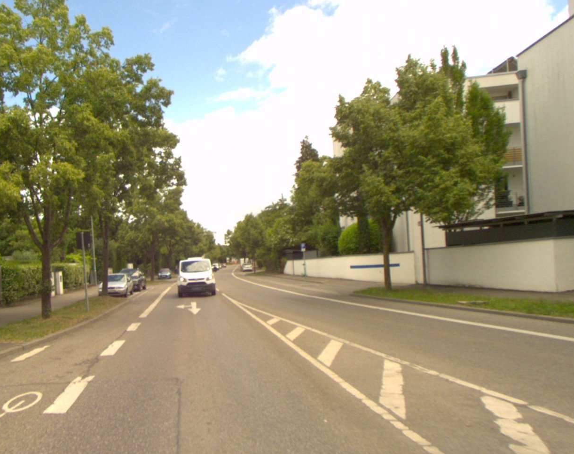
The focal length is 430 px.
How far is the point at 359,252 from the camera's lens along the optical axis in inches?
1292

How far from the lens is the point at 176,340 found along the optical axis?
9035 millimetres

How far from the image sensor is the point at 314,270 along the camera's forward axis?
1529 inches

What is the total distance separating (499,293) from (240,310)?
8.89 m

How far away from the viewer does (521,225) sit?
19416 millimetres

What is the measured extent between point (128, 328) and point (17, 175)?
5222 millimetres

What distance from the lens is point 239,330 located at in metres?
10.4

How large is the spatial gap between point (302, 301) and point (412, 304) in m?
4.42

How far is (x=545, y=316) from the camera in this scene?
1113 centimetres

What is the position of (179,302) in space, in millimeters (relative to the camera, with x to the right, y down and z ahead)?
(-5144, 3535, 19204)

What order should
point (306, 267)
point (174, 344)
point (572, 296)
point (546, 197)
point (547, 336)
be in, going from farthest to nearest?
1. point (306, 267)
2. point (546, 197)
3. point (572, 296)
4. point (547, 336)
5. point (174, 344)

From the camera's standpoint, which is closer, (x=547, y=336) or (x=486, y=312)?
(x=547, y=336)

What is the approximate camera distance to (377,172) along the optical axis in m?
17.1

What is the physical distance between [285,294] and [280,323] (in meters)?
10.2

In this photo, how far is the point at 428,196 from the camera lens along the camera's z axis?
636 inches

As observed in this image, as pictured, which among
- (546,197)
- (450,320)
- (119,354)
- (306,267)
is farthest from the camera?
(306,267)

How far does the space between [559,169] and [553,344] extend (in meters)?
15.4

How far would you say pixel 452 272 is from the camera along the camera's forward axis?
19.9 m

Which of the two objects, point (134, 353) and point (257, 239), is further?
point (257, 239)

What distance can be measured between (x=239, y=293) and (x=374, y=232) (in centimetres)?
1266

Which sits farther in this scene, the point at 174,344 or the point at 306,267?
the point at 306,267

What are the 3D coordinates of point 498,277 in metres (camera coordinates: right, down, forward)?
(7.13, 1.92, 17.52)

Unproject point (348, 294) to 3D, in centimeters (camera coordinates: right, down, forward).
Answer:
(250, 318, 2088)
